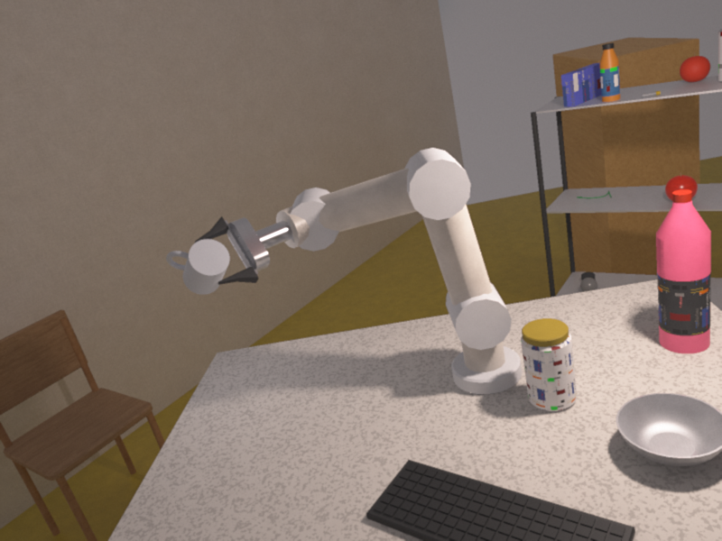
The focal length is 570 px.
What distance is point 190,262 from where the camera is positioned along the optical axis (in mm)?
1017

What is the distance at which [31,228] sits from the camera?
254.6cm

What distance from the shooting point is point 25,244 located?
2.53m

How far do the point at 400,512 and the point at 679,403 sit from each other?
1.592ft

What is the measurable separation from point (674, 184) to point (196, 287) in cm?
136.0

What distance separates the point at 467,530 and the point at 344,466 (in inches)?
10.74

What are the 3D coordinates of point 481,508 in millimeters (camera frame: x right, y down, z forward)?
(178, 352, 847)

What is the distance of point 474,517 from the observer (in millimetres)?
831

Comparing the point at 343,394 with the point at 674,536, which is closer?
the point at 674,536

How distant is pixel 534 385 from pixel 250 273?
0.56 metres

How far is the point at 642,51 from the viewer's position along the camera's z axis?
239.8 cm

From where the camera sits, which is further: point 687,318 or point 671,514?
point 687,318

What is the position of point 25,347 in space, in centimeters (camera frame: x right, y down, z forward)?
(-132.3, 30.5, 226.1)

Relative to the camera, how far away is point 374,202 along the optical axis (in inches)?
41.99

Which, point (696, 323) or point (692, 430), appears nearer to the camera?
point (692, 430)

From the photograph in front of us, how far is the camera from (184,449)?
1.17 meters

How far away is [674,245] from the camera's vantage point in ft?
3.38
